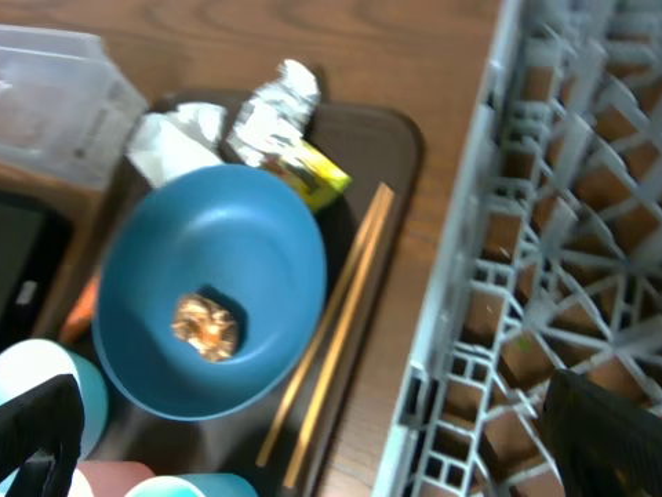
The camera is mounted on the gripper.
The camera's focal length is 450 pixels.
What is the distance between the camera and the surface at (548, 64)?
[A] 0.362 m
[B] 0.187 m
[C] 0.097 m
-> A
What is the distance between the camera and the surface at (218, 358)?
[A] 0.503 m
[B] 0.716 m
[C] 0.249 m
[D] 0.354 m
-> D
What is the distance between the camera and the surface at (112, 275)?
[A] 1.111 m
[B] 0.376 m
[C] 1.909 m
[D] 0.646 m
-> B
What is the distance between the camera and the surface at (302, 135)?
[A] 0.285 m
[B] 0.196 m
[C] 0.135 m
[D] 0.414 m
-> D
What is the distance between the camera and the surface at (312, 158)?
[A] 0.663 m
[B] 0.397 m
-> B
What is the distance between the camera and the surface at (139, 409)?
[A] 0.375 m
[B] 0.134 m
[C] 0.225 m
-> A
